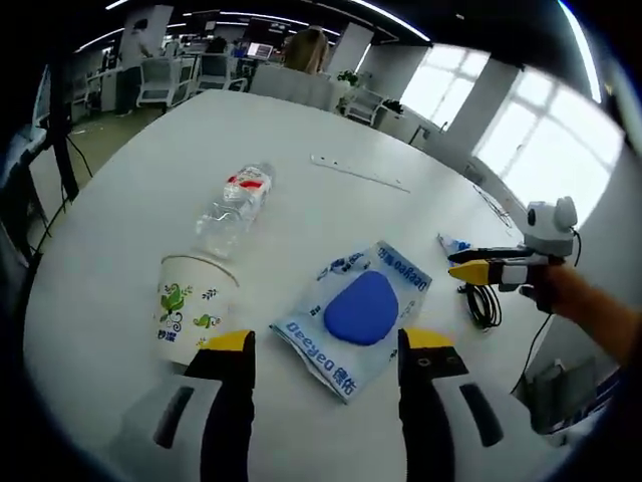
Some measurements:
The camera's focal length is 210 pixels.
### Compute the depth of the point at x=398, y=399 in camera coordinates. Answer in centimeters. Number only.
17

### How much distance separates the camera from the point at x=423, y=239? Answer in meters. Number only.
0.41

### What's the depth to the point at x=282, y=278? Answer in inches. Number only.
9

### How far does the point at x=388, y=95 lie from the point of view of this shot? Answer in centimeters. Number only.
405

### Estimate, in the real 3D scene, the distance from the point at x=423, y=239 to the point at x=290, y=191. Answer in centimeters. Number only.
28

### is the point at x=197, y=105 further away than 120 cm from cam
no

